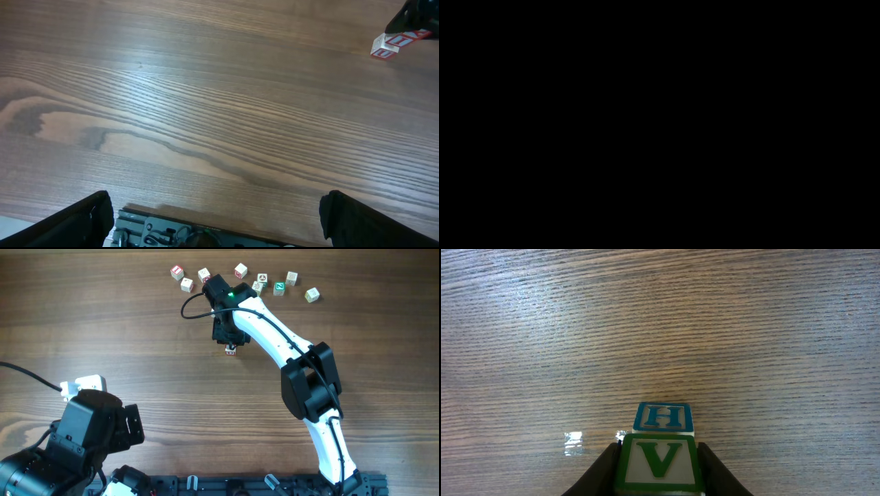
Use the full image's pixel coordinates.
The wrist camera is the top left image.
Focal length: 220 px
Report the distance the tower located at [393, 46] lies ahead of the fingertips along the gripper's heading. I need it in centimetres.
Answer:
~32.5 centimetres.
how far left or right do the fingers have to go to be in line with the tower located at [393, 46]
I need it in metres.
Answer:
Right 0.292 metres.
